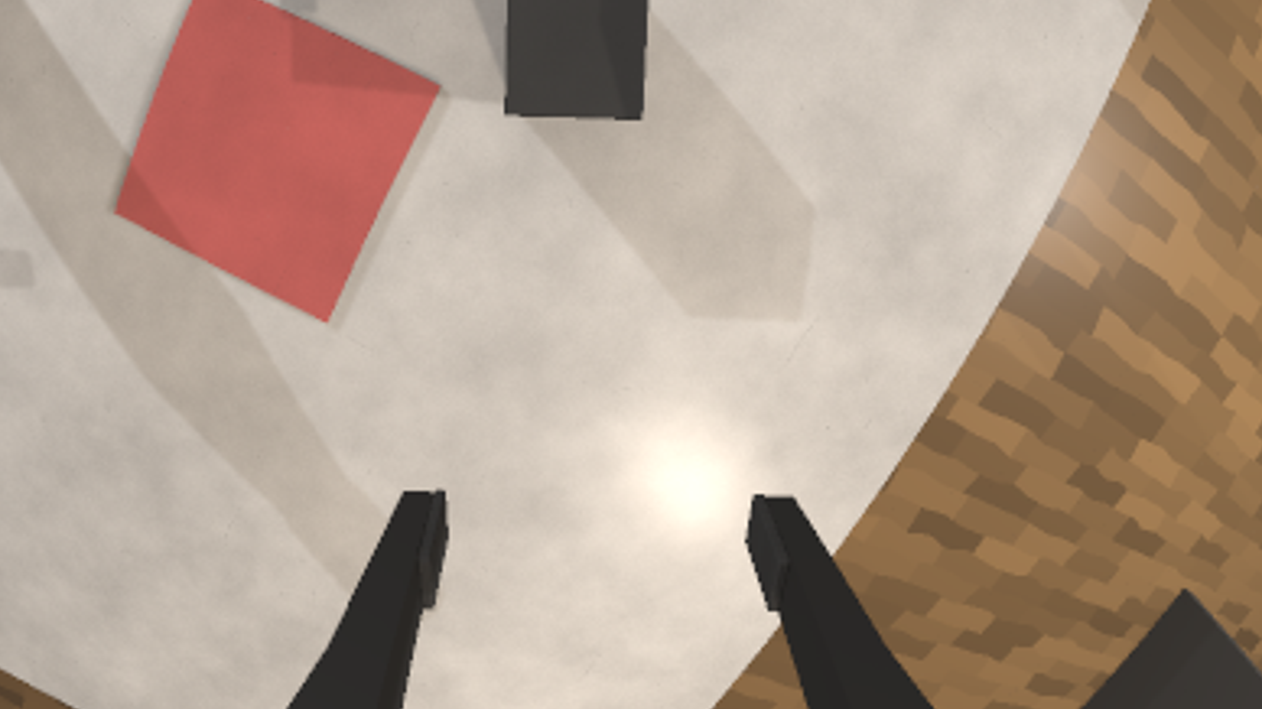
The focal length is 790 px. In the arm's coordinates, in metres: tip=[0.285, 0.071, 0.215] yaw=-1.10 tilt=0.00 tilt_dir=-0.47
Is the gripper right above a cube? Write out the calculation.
Cube: at (577, 50)
Spot straight below the gripper: (584, 327)
Offset right in the picture ≈ -0.006 m
Offset up in the picture ≈ 0.095 m
Picture right, in the arm's axes = (cos(yaw), sin(yaw)) = (cos(-1.10), sin(-1.10)) = (0.454, -0.891)
Picture up, in the arm's axes = (-sin(yaw), cos(yaw)) = (0.891, 0.454)
Move = offset right * picture right + offset up * picture up = -0.006 * (0.454, -0.891) + 0.095 * (0.891, 0.454) = (0.082, 0.048) m
New position = tip + move = (0.285, 0.071) + (0.082, 0.048) = (0.367, 0.119) m
Length of the move = sqrt(0.082^2 + 0.048^2) = 0.095 m
Lined up (within 0.02 m)? 0.095 >= 0.02, so no
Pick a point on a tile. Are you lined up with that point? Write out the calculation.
Tile: at (271, 144)
Spot straight below the gripper: (584, 327)
Offset right in the picture ≈ -0.107 m
Offset up in the picture ≈ 0.066 m
Picture right, in the arm's axes = (cos(yaw), sin(yaw)) = (cos(-1.10), sin(-1.10)) = (0.454, -0.891)
Picture up, in the arm's axes = (-sin(yaw), cos(yaw)) = (0.891, 0.454)
Move = offset right * picture right + offset up * picture up = -0.107 * (0.454, -0.891) + 0.066 * (0.891, 0.454) = (0.010, 0.125) m
New position = tip + move = (0.285, 0.071) + (0.010, 0.125) = (0.295, 0.196) m
Length of the move = sqrt(0.010^2 + 0.125^2) = 0.125 m
Lined up (within 0.02 m)? 0.125 >= 0.02, so no
